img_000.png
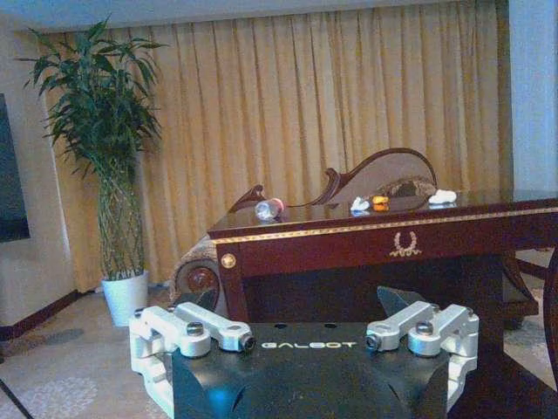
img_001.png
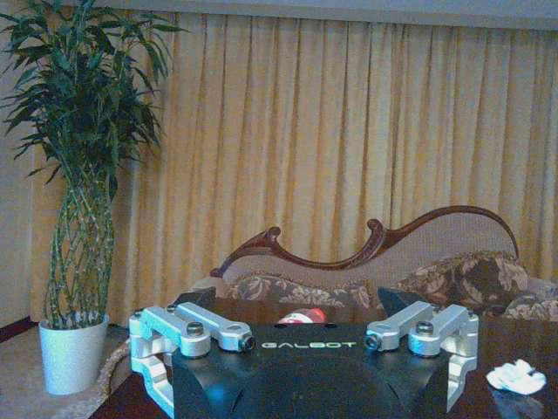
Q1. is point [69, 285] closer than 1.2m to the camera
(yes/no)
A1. no

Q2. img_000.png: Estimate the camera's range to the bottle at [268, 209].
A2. around 1.12m

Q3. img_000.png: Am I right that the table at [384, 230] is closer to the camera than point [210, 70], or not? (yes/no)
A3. yes

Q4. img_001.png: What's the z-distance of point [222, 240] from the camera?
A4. around 2.50m

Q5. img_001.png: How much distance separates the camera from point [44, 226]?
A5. around 2.49m

